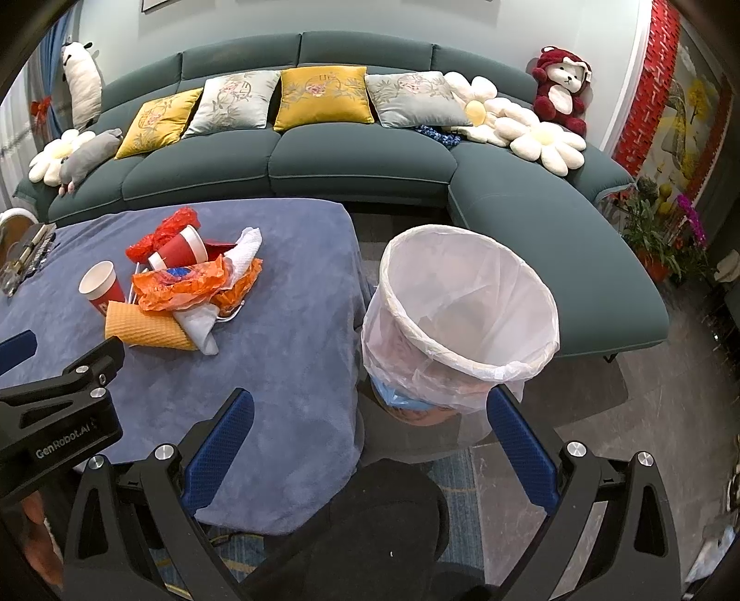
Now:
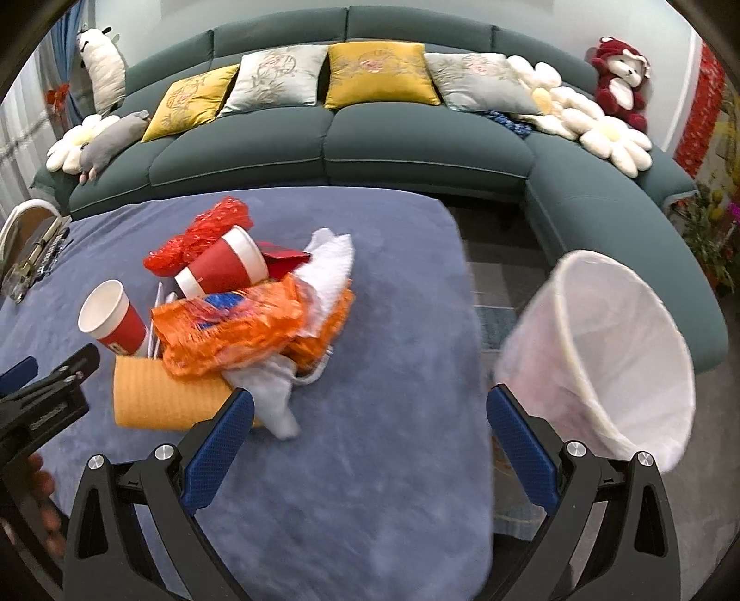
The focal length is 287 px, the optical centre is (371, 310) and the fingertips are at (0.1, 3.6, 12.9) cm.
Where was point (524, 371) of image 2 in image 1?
[377, 313]
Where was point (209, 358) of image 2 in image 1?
[166, 301]
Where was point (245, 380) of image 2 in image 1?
[187, 317]
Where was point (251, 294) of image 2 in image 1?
[196, 268]
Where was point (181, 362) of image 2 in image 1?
[149, 303]
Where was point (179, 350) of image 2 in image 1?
[148, 296]
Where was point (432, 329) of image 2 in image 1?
[315, 289]
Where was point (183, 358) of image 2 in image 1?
[151, 300]
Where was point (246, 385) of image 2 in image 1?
[187, 320]
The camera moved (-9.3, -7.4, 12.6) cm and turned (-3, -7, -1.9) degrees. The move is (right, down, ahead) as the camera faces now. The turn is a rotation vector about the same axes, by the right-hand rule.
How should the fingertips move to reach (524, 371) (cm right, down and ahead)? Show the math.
Match in image 1: (377, 313)
Lens distortion: too large to triangulate
Depth ≈ 24.1 cm
Right of the camera ≈ 14.5 cm
Down from the camera ≈ 5.8 cm
From the fingertips = (right, down, depth) − fingertips = (14.5, 5.8, 24.1) − (0.1, 3.6, 12.9) = (14.4, 2.2, 11.2) cm
Between the fingers? no
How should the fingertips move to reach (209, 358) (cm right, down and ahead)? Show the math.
Match in image 1: (166, 301)
Lens distortion: too large to triangulate
Depth ≈ 20.2 cm
Right of the camera ≈ -13.1 cm
Down from the camera ≈ 3.9 cm
From the fingertips = (right, down, depth) − fingertips = (-13.1, 3.9, 20.2) − (0.1, 3.6, 12.9) = (-13.2, 0.3, 7.3) cm
Between the fingers? no
